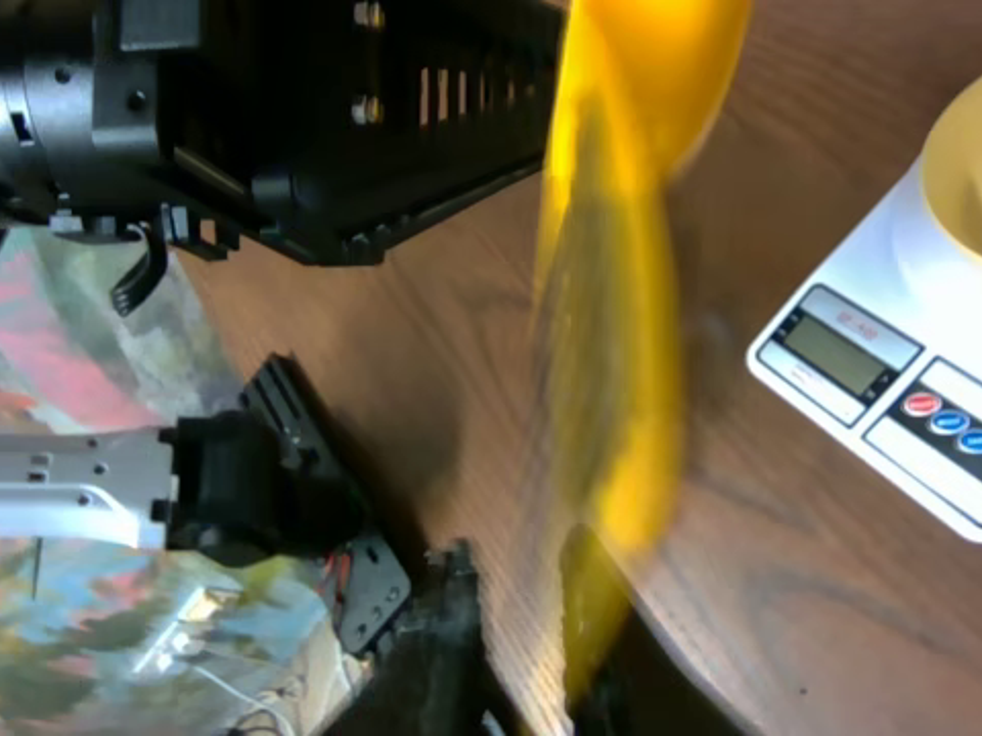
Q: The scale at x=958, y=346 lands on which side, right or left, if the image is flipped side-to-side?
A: Left.
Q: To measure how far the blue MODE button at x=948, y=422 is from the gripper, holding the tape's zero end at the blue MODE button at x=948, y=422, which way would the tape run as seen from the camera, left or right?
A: Left.
